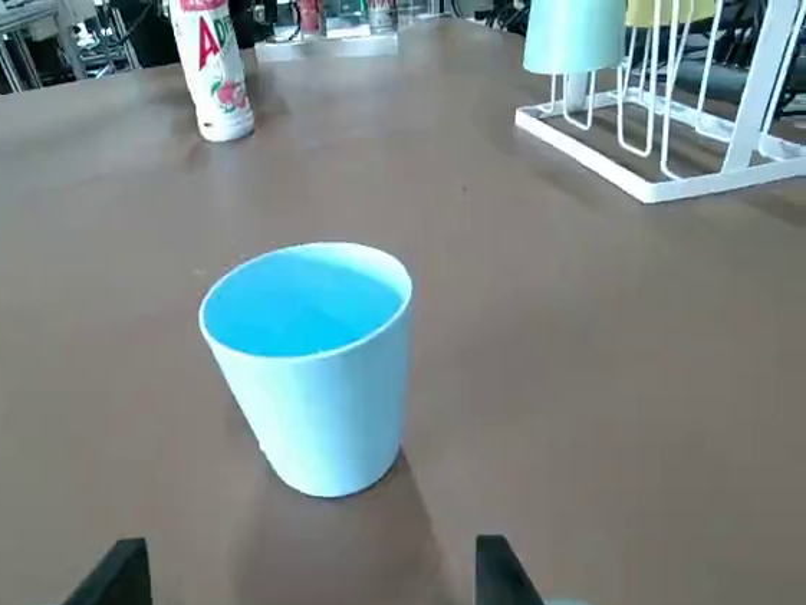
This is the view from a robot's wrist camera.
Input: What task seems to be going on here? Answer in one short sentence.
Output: The gripper seems to be about to pick up a blue cup, perhaps to hang it on the rack.
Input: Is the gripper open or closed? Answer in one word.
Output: Open
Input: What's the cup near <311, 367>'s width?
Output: About 0.07 m.
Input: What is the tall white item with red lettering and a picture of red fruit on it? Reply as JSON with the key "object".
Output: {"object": "drink can or bottle"}
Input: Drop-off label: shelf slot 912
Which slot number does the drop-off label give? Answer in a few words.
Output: Slot 912
